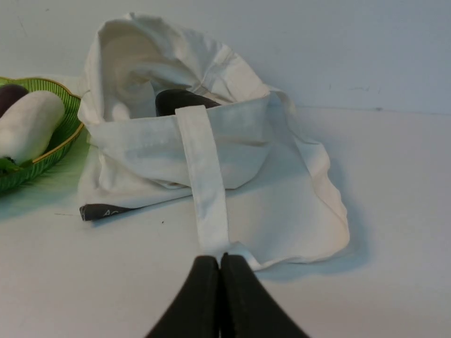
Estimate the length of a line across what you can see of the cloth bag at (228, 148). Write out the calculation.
Actual size: about 24.4 cm
Endpoints: (80, 106), (328, 178)
Apparent size = sqrt((328 - 80)^2 + (178 - 106)^2) = 258 px
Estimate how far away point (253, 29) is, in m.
0.512
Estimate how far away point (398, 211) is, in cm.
38.5
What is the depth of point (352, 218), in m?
0.374
